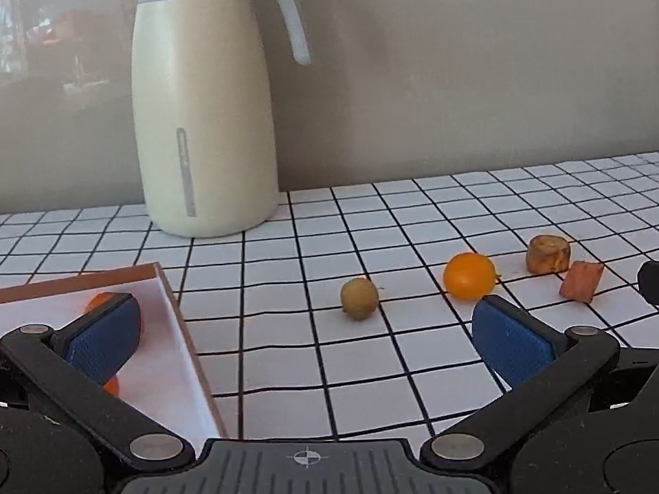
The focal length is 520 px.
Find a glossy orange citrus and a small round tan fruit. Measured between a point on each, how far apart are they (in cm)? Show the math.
Glossy orange citrus: pixel (470, 275), depth ≈ 32.5 cm
Small round tan fruit: pixel (359, 294), depth ≈ 32.2 cm
Difference in the image plane ≈ 7.5 cm
Depth difference = 32.5 − 32.2 = 0.3 cm
Distance = √(difference in the image plane² + depth difference²) = √(7.5² + 0.3²) = 7.5 cm
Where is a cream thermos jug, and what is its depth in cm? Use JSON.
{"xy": [203, 114], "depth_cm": 42.7}
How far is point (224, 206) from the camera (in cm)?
45.1
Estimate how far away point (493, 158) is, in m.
0.61
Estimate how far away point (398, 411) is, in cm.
24.3
